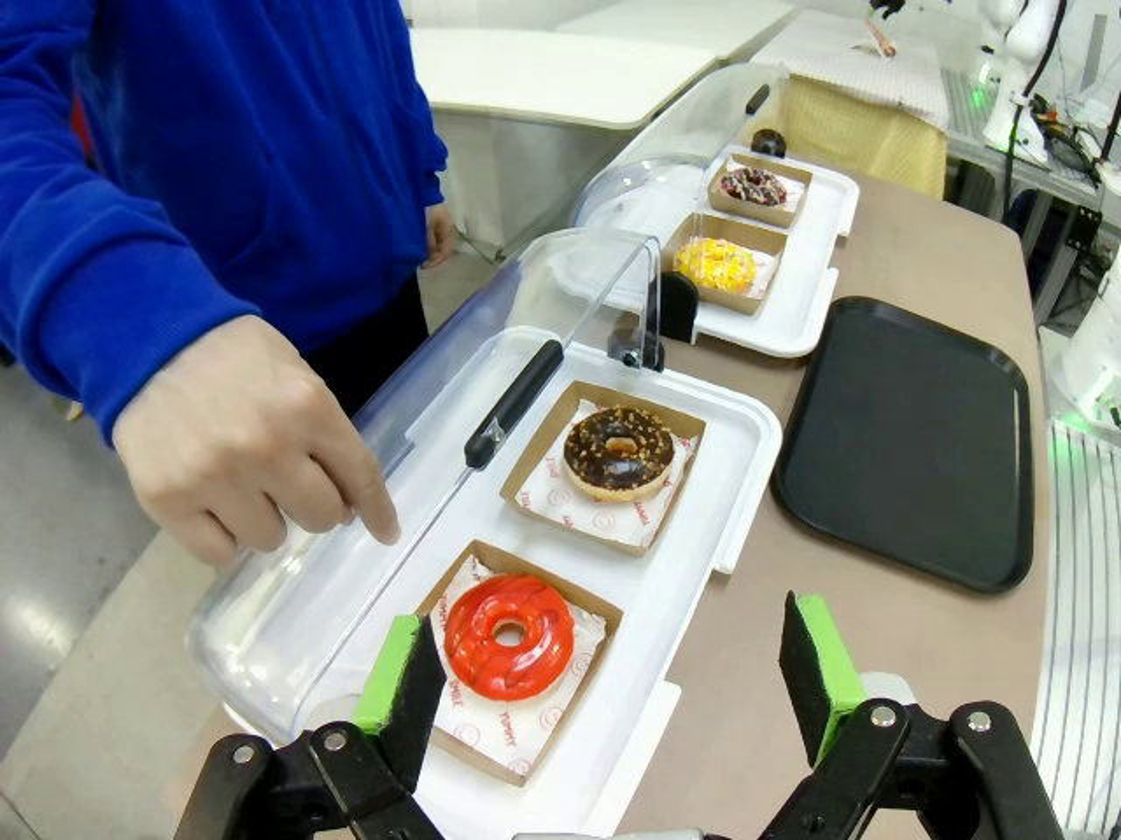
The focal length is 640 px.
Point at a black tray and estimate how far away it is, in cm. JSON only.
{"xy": [904, 459], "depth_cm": 54.8}
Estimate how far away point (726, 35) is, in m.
1.52
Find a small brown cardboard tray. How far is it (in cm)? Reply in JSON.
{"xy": [683, 424], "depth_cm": 55.7}
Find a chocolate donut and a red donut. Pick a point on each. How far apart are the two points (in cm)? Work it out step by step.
Chocolate donut: at (620, 447), depth ≈ 53.4 cm
Red donut: at (500, 672), depth ≈ 39.9 cm
Gap across the image ≈ 17.2 cm
Depth gap = 53.4 - 39.9 = 13.5 cm
Straight-line distance = √(gap across the image² + depth gap²) = √(17.2² + 13.5²) = 21.9 cm
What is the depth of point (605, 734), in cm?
40.1
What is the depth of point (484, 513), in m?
0.53
